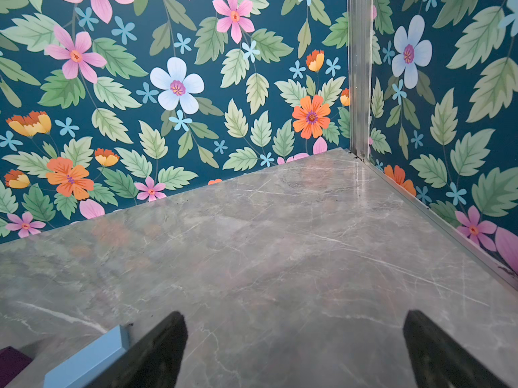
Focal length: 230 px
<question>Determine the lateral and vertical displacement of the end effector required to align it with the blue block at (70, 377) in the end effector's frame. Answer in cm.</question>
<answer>19.5 cm to the left, then 13.5 cm down.</answer>
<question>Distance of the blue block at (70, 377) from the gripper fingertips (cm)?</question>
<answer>Roughly 24.2 cm.</answer>
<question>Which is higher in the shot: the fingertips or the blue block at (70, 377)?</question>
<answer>The fingertips.</answer>
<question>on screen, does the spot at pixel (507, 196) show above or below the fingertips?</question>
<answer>Above.</answer>
